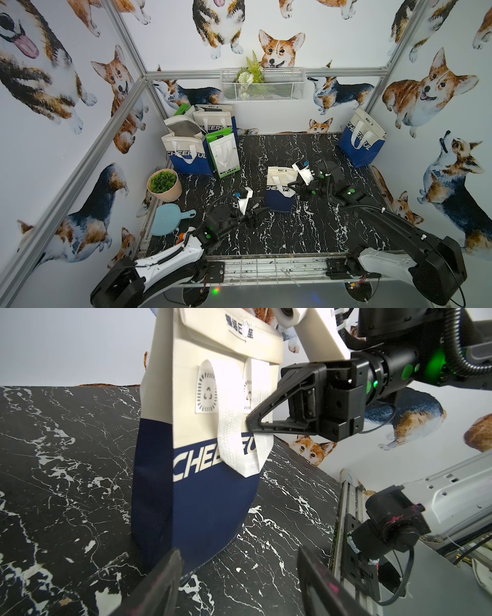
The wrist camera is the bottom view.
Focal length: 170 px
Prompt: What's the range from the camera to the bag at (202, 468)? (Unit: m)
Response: 0.147 m.

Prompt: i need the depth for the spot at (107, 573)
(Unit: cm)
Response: 20.1 cm.

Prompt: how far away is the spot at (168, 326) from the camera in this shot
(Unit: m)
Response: 0.102 m.

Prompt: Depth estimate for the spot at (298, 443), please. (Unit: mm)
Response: 710 mm.

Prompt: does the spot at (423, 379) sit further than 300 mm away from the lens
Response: No.

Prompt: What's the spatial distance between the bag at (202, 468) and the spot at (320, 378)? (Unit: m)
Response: 0.132 m.

